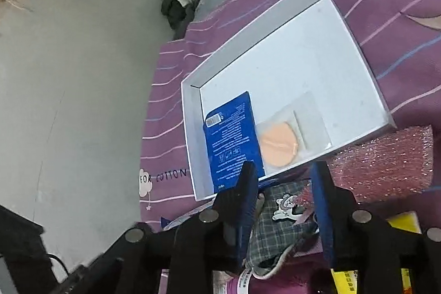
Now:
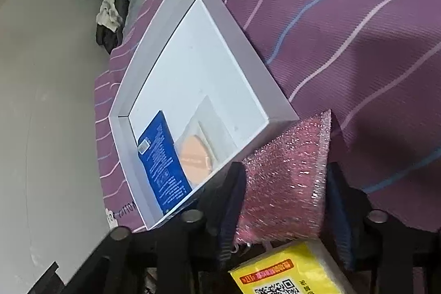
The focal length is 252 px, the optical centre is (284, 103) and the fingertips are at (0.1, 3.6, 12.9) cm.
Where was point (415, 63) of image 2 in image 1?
out of view
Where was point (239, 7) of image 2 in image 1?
[360, 25]
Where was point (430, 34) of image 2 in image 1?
out of view
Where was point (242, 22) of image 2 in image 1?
[360, 38]
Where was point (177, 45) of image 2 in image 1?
[284, 38]
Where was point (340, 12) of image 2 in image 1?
out of view
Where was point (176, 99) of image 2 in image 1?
[271, 86]
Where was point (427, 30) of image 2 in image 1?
out of view
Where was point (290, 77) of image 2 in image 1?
[397, 94]
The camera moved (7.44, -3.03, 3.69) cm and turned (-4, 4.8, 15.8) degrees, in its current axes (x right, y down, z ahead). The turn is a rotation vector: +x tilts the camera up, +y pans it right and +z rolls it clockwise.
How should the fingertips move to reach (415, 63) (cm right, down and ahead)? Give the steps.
In image 1: out of view, so can't triangulate
Depth by eye ≈ 11.5 cm
Right of the camera ≈ 6.7 cm
Down from the camera ≈ -2.0 cm
Offset = (right, down, depth) - fingertips = (6.7, -2.0, 11.5) - (0.1, 3.6, 12.9) = (6.6, -5.6, -1.4) cm
Would the fingertips close on that exact spot? no
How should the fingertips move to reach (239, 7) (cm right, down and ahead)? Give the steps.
In image 1: (360, 25)
Lens distortion: too large to triangulate
Depth by eye ≈ 21.5 cm
Right of the camera ≈ -4.1 cm
Down from the camera ≈ -8.8 cm
Offset = (right, down, depth) - fingertips = (-4.1, -8.8, 21.5) - (0.1, 3.6, 12.9) = (-4.2, -12.4, 8.6) cm
Would the fingertips close on that exact spot? no
